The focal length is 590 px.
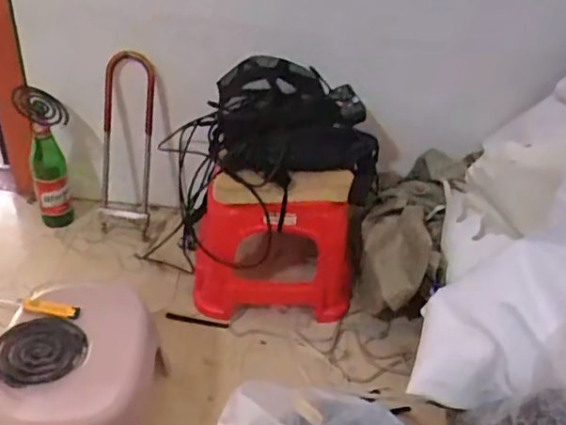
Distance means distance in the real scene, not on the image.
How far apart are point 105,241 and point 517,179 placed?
2.900 feet

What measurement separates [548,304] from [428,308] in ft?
0.691

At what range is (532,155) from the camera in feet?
3.843

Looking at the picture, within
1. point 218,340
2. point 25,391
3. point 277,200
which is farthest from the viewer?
point 218,340

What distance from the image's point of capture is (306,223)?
1136 millimetres

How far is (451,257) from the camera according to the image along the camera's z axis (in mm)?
1174

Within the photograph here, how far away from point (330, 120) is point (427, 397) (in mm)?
537

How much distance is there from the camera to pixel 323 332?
1.229 m

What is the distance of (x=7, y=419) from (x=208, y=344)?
17.08 inches

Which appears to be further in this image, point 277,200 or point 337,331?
point 337,331

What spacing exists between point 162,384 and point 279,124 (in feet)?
1.774

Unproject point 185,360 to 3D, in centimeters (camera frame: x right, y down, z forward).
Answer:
(-18.1, 27.5, 110.4)

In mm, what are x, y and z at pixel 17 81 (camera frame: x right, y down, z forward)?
(-564, -279, 1261)

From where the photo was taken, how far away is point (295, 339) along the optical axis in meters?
1.183

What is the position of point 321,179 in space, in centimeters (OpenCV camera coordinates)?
(6.9, -6.0, 107.6)

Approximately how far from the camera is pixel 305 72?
3.855ft

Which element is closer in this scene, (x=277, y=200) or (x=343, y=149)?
(x=277, y=200)

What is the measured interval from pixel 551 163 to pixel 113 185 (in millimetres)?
1008

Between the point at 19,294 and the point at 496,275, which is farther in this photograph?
the point at 19,294

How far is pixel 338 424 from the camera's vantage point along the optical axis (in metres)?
0.820

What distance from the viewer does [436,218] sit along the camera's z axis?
123.5 cm

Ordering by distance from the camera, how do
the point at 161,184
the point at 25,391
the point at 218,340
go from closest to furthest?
1. the point at 25,391
2. the point at 218,340
3. the point at 161,184

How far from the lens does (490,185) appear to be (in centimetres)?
119.8
